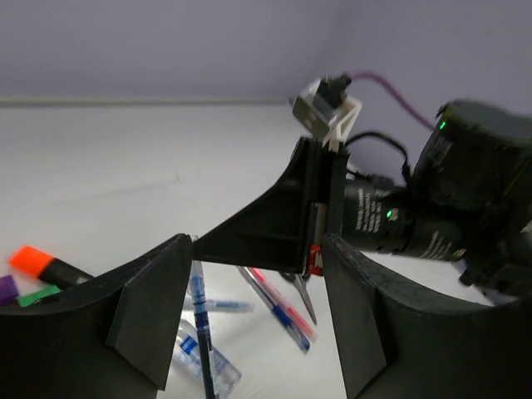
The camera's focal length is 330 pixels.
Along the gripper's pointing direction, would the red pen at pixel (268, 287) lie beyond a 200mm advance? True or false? False.
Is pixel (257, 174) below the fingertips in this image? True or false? False.
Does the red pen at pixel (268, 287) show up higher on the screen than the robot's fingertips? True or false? False.
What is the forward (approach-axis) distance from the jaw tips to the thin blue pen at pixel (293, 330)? Roughly 5.5cm.
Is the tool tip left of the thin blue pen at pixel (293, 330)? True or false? True.
